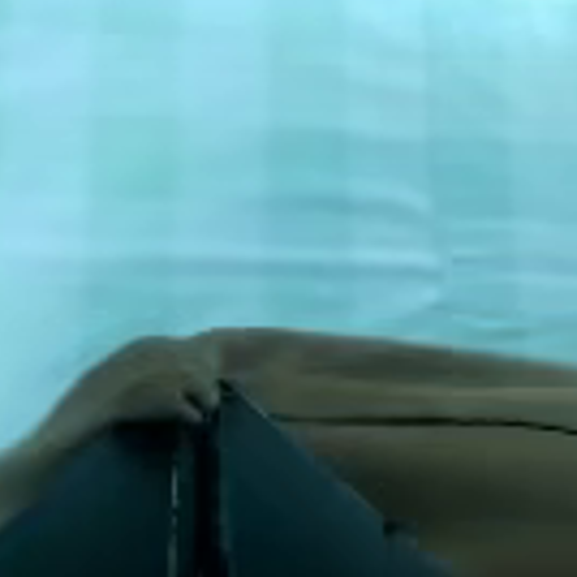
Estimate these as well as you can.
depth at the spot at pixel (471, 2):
50.9 centimeters
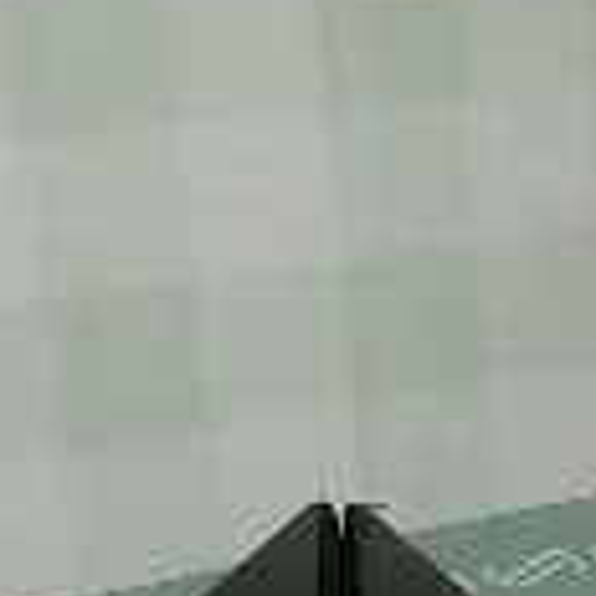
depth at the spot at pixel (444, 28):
33.4 centimeters
